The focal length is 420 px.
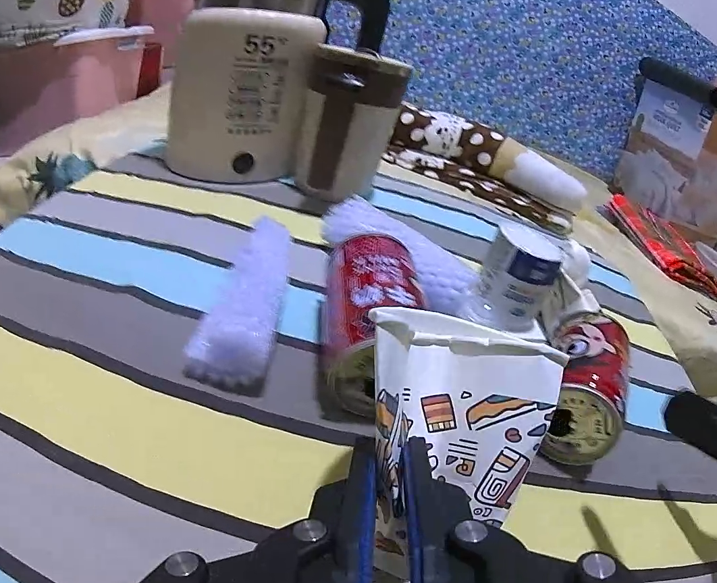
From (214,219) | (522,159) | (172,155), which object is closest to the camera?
(214,219)

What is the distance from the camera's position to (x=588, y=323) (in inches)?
8.15

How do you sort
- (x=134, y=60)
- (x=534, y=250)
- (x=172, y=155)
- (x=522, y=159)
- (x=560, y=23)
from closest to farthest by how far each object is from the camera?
(x=534, y=250), (x=172, y=155), (x=522, y=159), (x=134, y=60), (x=560, y=23)

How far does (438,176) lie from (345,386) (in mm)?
659

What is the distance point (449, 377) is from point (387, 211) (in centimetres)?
27.6

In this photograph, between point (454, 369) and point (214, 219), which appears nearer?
point (454, 369)

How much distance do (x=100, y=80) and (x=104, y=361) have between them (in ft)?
3.25

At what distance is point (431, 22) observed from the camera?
1169mm

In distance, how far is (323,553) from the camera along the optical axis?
0.229 ft

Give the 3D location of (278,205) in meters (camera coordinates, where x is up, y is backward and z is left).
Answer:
(0.072, -0.338, 0.067)

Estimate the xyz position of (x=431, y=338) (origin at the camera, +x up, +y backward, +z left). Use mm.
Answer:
(-14, -120, -21)

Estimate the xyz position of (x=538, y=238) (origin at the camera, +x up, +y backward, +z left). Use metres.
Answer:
(0.038, -0.260, -0.119)

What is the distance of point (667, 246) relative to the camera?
2.601ft

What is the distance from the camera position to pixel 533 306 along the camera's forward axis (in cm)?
25.7

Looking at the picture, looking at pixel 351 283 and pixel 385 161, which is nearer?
pixel 351 283

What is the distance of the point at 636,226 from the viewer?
2.821 ft

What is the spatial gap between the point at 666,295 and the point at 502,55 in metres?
1.00

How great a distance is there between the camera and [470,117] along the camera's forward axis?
1337mm

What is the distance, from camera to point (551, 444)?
17.6 centimetres

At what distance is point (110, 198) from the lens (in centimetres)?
29.0

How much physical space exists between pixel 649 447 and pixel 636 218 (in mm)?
909

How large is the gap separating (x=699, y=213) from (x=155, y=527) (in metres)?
1.50

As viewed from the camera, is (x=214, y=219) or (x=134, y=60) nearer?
(x=214, y=219)
